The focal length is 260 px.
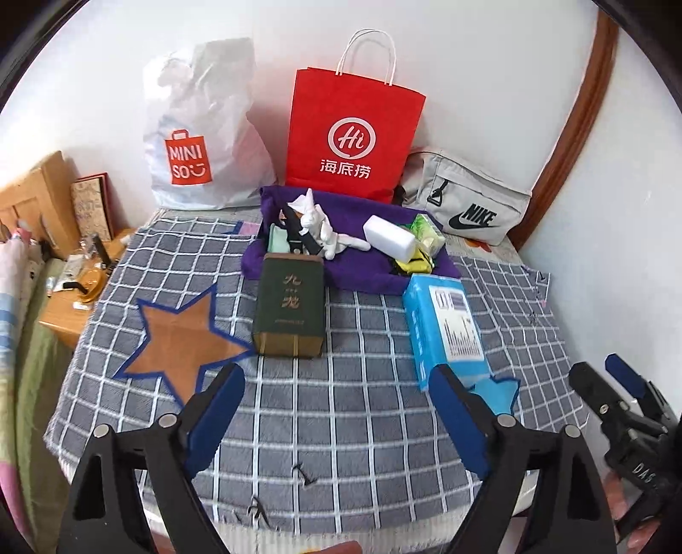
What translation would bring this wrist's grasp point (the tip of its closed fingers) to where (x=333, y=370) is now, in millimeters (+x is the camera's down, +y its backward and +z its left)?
(57, -183, 4)

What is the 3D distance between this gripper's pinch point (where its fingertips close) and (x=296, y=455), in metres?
0.181

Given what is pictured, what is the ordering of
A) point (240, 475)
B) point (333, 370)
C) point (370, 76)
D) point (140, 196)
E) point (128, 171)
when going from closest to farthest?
1. point (240, 475)
2. point (333, 370)
3. point (370, 76)
4. point (128, 171)
5. point (140, 196)

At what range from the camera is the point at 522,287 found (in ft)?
1.681

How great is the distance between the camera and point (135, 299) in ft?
0.989

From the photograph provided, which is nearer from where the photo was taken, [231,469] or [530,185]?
[231,469]

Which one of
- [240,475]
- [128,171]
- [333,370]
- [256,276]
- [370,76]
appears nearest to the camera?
[240,475]

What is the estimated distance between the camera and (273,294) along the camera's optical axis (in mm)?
291

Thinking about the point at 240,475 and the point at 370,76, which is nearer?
the point at 240,475

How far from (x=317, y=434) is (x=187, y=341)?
7.74 inches

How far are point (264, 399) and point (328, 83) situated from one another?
0.475 meters

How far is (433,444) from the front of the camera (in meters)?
0.273

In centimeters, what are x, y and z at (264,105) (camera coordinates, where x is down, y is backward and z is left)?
(-40.3, -43.0, 15.2)

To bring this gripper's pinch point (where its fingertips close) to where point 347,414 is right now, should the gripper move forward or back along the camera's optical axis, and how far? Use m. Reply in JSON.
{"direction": "forward", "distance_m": 0.152}

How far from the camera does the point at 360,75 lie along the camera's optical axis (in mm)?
394

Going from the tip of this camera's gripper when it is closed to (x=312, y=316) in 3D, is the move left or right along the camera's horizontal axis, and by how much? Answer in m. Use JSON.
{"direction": "left", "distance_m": 0.027}

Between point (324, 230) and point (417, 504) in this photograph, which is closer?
point (417, 504)

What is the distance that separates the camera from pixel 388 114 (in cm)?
37.2

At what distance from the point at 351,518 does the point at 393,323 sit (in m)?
0.270

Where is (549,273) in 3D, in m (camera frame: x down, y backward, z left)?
(-0.063, -0.542, -0.583)

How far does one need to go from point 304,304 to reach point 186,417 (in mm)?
222

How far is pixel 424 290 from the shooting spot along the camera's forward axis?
34.8 centimetres

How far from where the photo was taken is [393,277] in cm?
38.3

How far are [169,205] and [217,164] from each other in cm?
16.2

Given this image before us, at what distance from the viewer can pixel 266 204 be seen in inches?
17.08

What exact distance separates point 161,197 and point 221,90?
10.28 inches

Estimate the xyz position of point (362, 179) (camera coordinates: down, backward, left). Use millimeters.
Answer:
(-230, -480, -50)
